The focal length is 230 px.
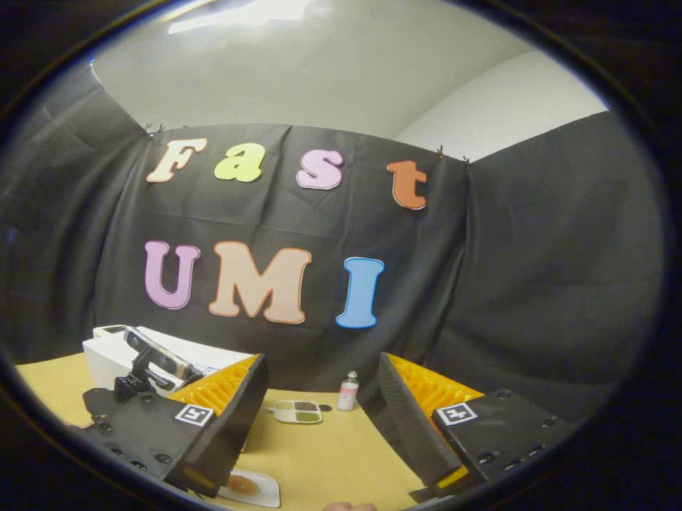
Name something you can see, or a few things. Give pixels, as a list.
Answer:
- microwave (108, 351)

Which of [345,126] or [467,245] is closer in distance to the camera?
[467,245]

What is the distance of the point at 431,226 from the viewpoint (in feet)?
3.134

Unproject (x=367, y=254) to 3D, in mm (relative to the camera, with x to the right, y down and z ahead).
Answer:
(105, -5, 890)

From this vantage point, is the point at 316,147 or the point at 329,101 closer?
the point at 316,147

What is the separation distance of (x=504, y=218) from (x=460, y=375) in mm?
729

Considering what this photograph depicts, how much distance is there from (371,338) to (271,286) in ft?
1.495

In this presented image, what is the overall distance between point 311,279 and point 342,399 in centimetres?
52.2

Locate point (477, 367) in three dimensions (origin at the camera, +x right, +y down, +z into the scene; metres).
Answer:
(0.517, 0.467, 0.643)

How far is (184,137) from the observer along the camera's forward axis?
2.593ft

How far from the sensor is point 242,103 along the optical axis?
165.0 centimetres

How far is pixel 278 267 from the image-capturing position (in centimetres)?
81.5

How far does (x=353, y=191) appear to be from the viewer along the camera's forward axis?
0.916m

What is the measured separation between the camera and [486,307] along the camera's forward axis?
726mm

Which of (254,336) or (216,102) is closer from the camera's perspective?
(254,336)

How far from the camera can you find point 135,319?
0.640 m

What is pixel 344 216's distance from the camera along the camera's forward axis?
895 mm

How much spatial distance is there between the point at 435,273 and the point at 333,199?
54.8 centimetres
